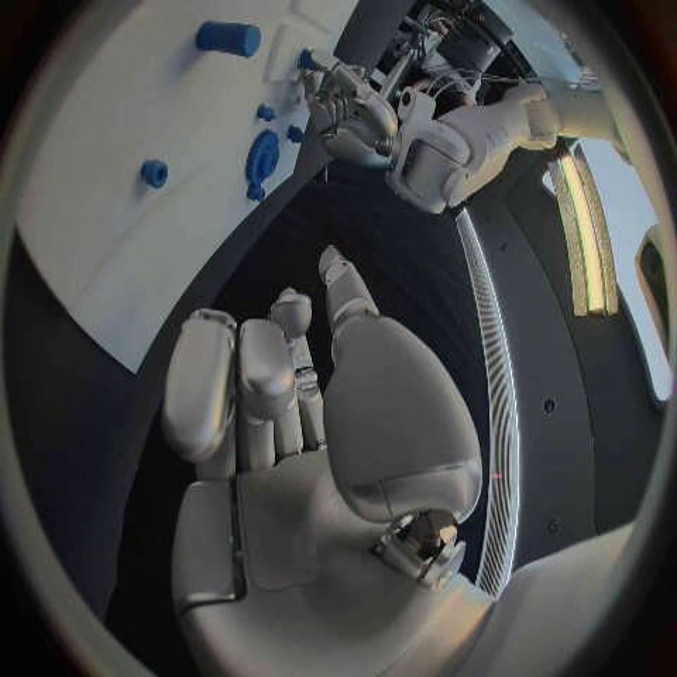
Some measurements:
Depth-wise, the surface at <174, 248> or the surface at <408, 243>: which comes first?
The surface at <174, 248>

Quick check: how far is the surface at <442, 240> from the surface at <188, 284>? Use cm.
About 216.7 cm

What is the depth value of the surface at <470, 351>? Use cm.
About 117.3 cm

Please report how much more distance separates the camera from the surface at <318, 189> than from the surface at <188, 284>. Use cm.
About 91.9 cm

